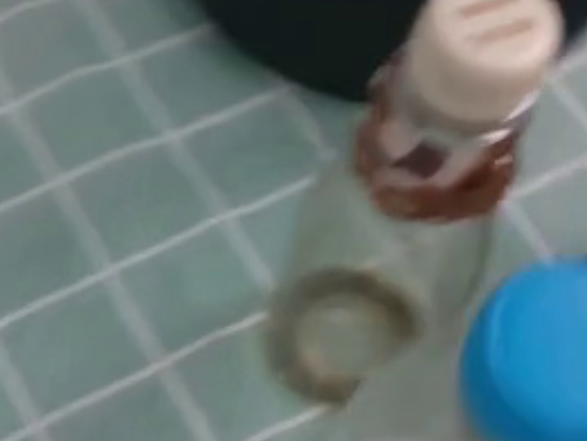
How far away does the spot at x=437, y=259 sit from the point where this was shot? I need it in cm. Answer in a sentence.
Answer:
The camera is separated from the spot at x=437, y=259 by 39.5 cm.
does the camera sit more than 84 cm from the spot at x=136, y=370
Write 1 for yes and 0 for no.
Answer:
0
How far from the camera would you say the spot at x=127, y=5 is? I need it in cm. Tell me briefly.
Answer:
The depth of the spot at x=127, y=5 is 53.8 cm.
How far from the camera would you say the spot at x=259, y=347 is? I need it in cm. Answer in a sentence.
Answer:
The distance from the camera to the spot at x=259, y=347 comes out to 46.7 cm.
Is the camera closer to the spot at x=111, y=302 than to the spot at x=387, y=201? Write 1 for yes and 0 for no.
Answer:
0
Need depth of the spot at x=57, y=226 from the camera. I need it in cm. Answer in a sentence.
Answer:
The z-distance from the camera to the spot at x=57, y=226 is 48.1 cm.
